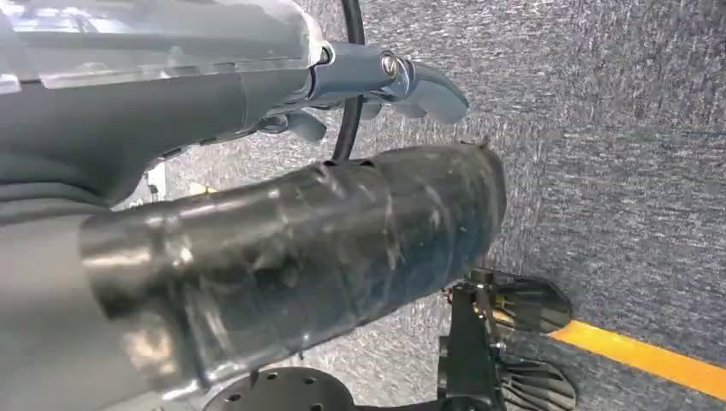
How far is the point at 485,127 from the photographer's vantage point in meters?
0.650

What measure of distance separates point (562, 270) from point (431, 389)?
1.452ft

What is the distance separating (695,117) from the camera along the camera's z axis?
0.473m

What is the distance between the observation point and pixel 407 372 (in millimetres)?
899

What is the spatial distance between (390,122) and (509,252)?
0.351 m

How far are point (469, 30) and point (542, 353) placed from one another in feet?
1.949

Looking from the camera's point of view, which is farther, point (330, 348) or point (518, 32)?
point (330, 348)

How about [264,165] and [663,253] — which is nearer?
[663,253]

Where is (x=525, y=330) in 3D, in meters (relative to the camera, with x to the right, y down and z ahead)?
(0.286, 0.227, 0.669)

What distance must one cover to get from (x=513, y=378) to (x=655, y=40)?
0.598m

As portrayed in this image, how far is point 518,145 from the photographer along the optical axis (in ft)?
2.036

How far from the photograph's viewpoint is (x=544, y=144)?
1.949 ft

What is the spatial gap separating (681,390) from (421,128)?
596 millimetres

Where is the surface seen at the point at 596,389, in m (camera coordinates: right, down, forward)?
(0.388, 0.311, 0.621)

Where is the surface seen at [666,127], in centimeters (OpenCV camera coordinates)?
(40.4, -10.9, 49.3)

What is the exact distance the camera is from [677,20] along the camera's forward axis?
0.465m

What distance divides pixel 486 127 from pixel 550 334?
387 millimetres

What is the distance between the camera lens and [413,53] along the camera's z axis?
708 mm

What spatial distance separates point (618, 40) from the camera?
1.659 feet

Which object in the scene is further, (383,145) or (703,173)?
(383,145)

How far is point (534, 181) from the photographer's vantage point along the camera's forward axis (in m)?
0.617
